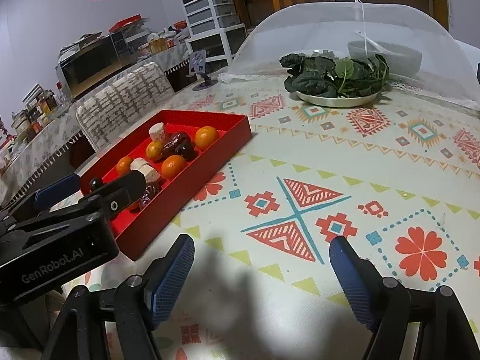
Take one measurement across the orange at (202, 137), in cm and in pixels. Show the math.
True size ≈ 3.5 cm
Edges: (195, 144), (214, 128)
Apparent size = √((214 − 195)² + (144 − 128)²) = 25 px
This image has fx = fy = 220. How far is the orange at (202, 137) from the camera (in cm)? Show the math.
Depth = focal length × true size / apparent size = 220 × 3.5 / 25 = 30.8 cm
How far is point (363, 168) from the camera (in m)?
0.221
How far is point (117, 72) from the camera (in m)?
1.042
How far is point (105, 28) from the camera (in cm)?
106.9
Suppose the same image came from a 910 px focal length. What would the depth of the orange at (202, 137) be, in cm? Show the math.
Depth = focal length × true size / apparent size = 910 × 3.5 / 25 = 127.4 cm
